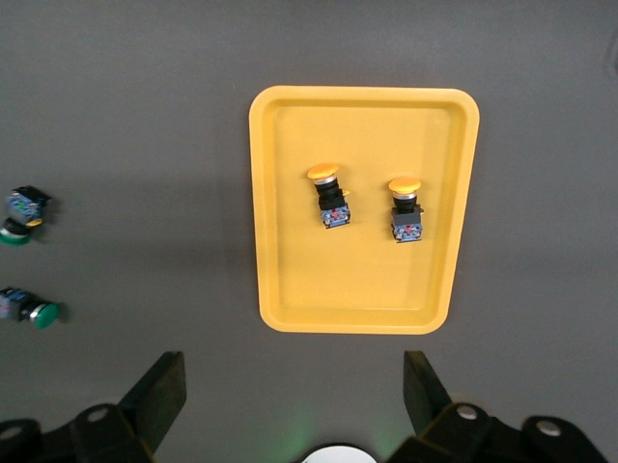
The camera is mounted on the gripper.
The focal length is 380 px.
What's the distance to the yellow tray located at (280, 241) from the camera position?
It's roughly 0.519 m from the lens.
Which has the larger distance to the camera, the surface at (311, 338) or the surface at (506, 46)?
The surface at (311, 338) is further away.
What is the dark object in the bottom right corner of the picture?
It is a black gripper finger with round metal fasteners.
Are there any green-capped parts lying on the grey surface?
Yes, on the left
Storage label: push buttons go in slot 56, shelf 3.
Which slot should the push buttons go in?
The push buttons should go in slot 56.
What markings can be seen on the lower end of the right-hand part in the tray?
It has small blue and red patches on its dark body.
